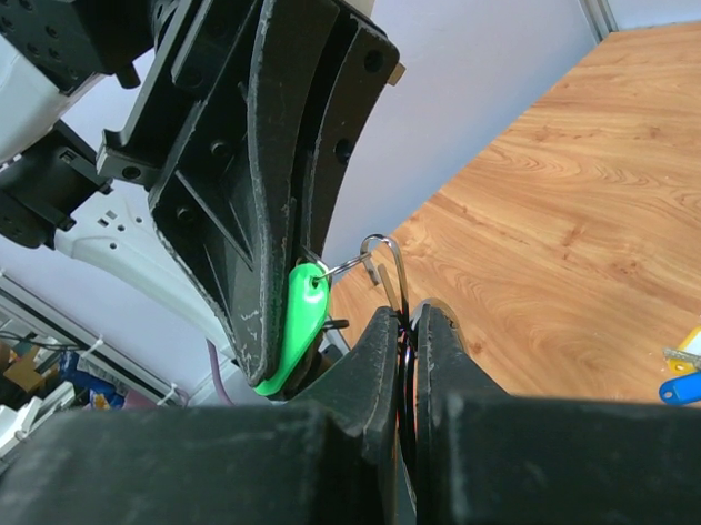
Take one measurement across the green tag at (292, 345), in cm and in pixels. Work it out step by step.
Real size ≈ 4.0 cm
Endpoints: (279, 390), (317, 266)
Size in the image = sqrt((317 - 279)^2 + (390 - 266)^2) = 130 px
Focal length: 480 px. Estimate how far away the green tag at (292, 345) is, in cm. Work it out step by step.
Depth = focal length * real size / size in the image = 480 * 4.0 / 130 = 14.8 cm
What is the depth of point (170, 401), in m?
0.78
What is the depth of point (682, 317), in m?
0.39
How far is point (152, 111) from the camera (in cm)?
16.2
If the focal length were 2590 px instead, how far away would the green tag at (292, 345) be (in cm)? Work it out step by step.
Depth = focal length * real size / size in the image = 2590 * 4.0 / 130 = 79.7 cm
